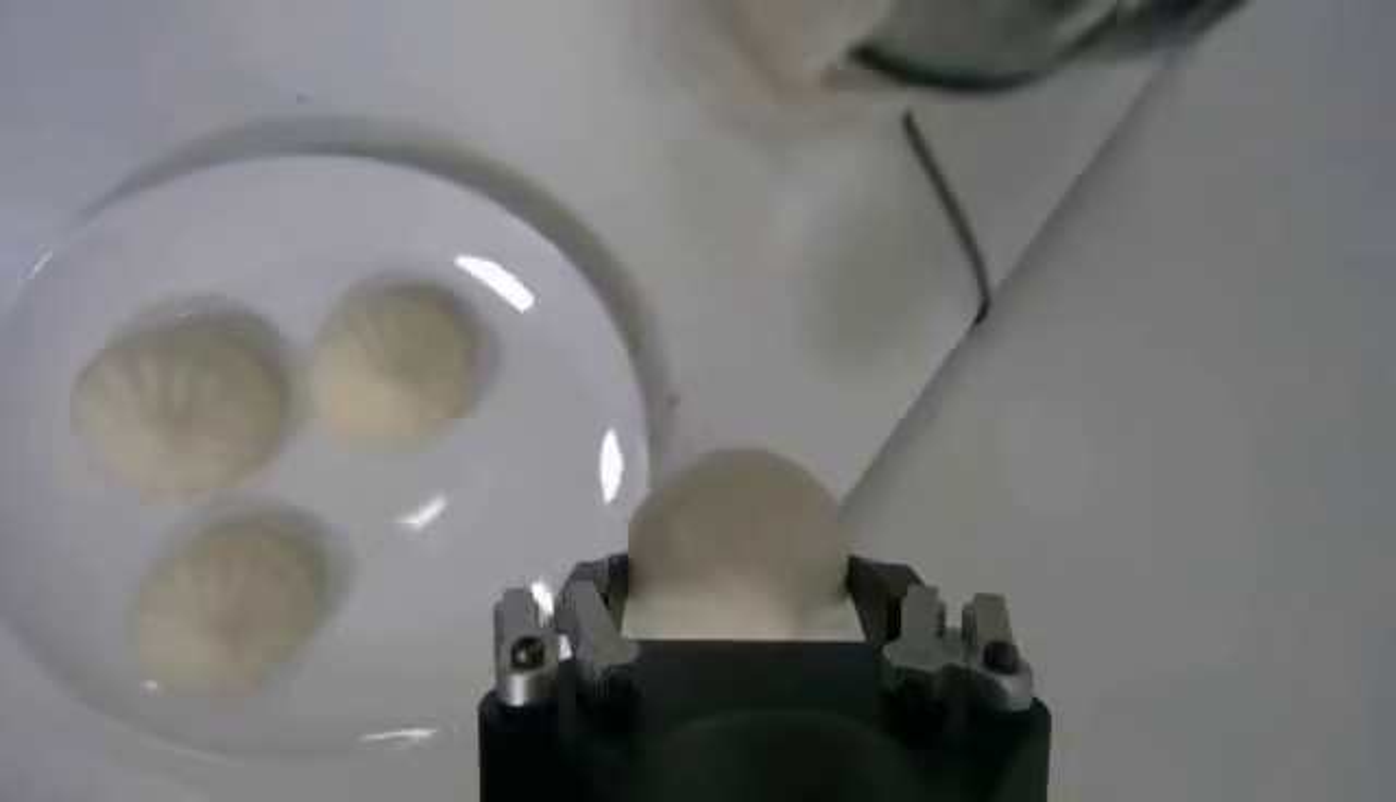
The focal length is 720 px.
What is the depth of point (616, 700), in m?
0.143
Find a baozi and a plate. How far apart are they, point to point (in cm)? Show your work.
Baozi: pixel (395, 349), depth ≈ 38.1 cm
Plate: pixel (459, 519), depth ≈ 41.4 cm
Offset across the image ≈ 9.9 cm
Depth offset = 41.4 − 38.1 = 3.3 cm
Total distance = √(offset across the image² + depth offset²) = √(9.9² + 3.3²) = 10.4 cm
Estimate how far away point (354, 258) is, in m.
0.361
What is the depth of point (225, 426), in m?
0.328
